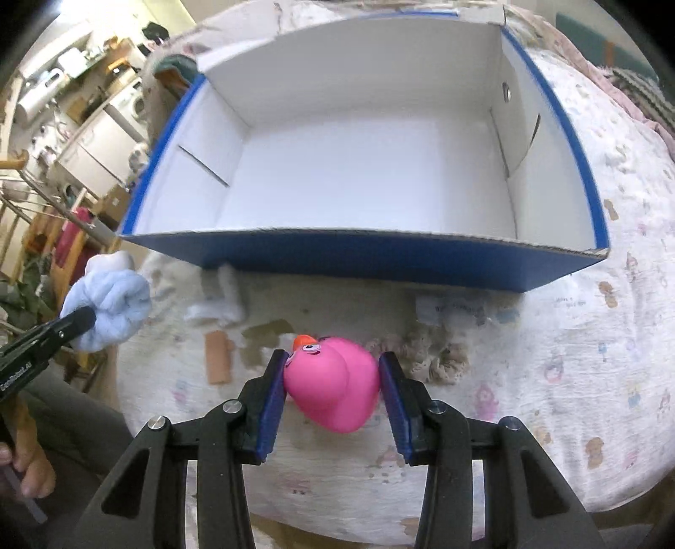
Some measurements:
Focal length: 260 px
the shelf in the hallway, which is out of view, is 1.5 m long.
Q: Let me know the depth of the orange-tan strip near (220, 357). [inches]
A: 8.6 in
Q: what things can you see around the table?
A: there's an open blue and white box, a pink rubber duck in a gripper, a light blue fluffy thing in another gripper, a small tan block and a printed cloth.
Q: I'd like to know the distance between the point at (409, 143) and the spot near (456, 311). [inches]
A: 6.8 in
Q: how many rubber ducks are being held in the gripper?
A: just one
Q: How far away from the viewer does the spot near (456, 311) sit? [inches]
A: 6.9 in
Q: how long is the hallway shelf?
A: 1.5 m
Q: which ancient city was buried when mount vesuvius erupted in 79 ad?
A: pompeii was buried by that eruption, along with nearby herculaneum.
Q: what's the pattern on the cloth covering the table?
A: it's whitish with little faded cartoon-like figures scattered over it.
